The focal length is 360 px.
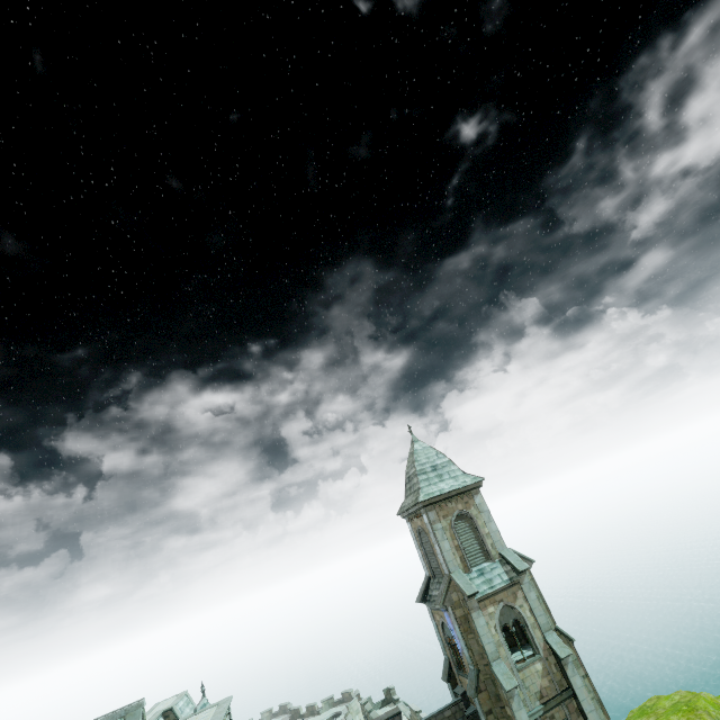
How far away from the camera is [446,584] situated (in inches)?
946

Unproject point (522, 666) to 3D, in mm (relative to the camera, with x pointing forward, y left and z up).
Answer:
(21750, -9821, -18521)

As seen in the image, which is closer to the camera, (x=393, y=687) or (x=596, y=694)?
(x=596, y=694)

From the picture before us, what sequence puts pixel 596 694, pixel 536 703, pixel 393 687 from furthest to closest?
1. pixel 393 687
2. pixel 596 694
3. pixel 536 703

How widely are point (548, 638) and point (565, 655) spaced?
110 cm

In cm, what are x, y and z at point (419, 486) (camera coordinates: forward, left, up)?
(2797, -459, -983)

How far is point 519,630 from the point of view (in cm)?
2700

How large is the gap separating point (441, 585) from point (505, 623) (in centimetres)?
429

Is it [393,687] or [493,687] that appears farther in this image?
[393,687]

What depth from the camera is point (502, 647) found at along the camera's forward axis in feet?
72.6

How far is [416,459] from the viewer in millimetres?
29453

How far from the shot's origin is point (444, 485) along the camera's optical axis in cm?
2756

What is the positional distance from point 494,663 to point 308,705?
59547mm

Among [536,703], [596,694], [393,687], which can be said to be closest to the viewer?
[536,703]

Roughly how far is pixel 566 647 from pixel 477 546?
713 centimetres

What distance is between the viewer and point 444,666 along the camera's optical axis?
2548cm

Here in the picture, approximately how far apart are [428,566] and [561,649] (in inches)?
369

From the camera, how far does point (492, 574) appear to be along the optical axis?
2447cm

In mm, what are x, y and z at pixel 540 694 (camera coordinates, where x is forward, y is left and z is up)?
(21234, -10650, -19741)

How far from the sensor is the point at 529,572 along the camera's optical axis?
25.4 meters

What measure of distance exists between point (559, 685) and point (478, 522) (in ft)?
31.5

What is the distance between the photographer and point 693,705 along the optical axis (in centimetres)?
1847

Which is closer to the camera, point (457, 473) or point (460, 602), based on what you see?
point (460, 602)
